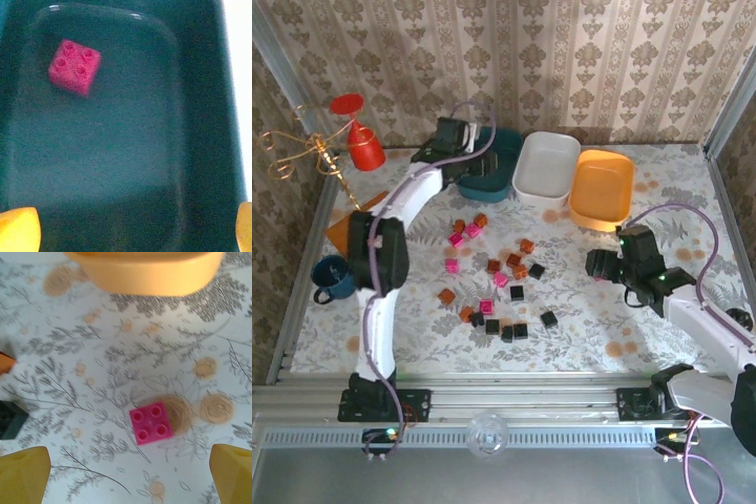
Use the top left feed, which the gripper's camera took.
Operator: Along the direction of approach, how far does the teal tray at [115, 158] lie ahead of the tips (inches)?
Robot: 4.8 inches
Operator: By how much, and which way, is the teal tray at [115, 158] off to the side of the gripper (inches)?
Robot: left 0.6 inches
